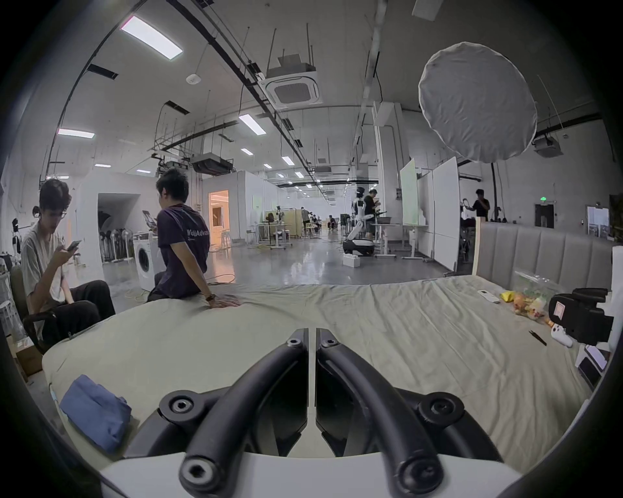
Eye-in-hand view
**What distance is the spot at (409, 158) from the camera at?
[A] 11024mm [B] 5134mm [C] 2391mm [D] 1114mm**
B

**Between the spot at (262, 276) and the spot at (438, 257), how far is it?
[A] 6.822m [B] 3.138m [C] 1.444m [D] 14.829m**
B

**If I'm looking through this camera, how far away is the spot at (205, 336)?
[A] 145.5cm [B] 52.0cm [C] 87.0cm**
B

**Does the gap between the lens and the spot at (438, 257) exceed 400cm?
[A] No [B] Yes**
A

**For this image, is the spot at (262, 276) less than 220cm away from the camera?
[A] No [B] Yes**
A

